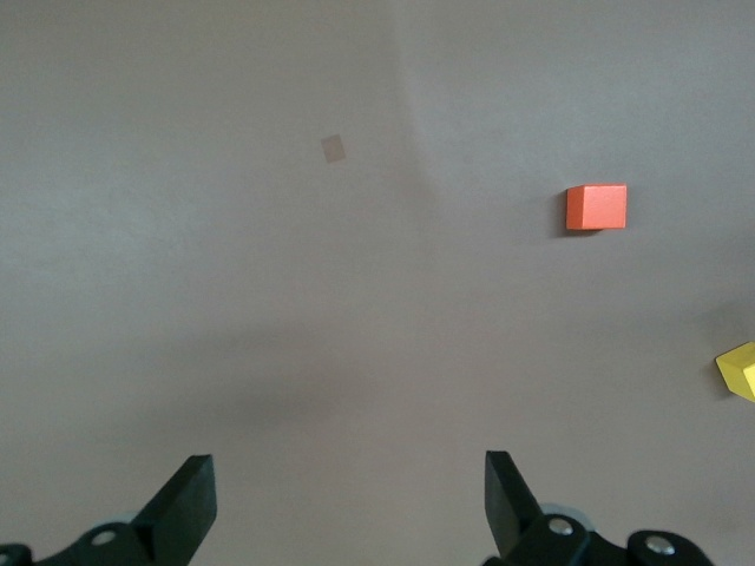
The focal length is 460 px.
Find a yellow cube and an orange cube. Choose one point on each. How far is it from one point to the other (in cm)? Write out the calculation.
Yellow cube: at (737, 362), depth ~ 54.7 cm
Orange cube: at (596, 206), depth ~ 50.2 cm
Difference in the image plane ~ 26.4 cm
Depth difference = 54.7 - 50.2 = 4.5 cm
Distance = sqrt(difference in the image plane**2 + depth difference**2) = sqrt(26.4**2 + 4.5**2) = 26.8 cm
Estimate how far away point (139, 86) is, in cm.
53.9
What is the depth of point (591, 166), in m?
0.543
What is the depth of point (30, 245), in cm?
56.6
